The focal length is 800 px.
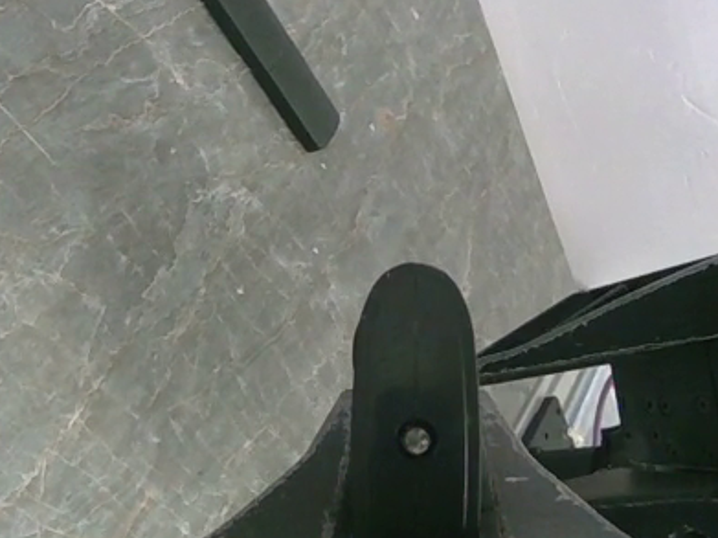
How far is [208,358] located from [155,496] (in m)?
0.070

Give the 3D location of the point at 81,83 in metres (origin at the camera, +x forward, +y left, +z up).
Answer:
(0.358, 0.119, 0.080)

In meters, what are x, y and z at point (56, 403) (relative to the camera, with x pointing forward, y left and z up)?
(0.315, 0.116, -0.052)

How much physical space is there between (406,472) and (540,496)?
1.6 cm

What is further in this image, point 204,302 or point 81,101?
point 204,302

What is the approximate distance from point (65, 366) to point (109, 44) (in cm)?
15.0

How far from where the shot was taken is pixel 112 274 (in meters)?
0.349

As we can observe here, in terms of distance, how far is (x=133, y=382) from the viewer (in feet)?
1.133

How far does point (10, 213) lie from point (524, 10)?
59.6 cm

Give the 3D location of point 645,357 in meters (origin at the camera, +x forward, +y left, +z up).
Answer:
(0.247, -0.092, -0.028)

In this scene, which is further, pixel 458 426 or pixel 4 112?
pixel 4 112

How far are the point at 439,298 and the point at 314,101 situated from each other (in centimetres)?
39.8

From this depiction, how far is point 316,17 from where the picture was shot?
522 mm

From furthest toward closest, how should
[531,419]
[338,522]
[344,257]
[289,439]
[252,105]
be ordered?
[531,419], [344,257], [252,105], [289,439], [338,522]

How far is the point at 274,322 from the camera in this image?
1.400ft

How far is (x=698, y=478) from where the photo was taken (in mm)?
213

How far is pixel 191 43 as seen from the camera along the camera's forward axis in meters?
0.421

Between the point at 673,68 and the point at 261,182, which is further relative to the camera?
the point at 673,68

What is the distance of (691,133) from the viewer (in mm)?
751

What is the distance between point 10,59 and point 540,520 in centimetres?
31.4

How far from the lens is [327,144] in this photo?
0.485 metres

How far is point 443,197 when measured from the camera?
616 mm

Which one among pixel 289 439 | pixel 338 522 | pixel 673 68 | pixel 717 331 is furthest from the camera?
pixel 673 68
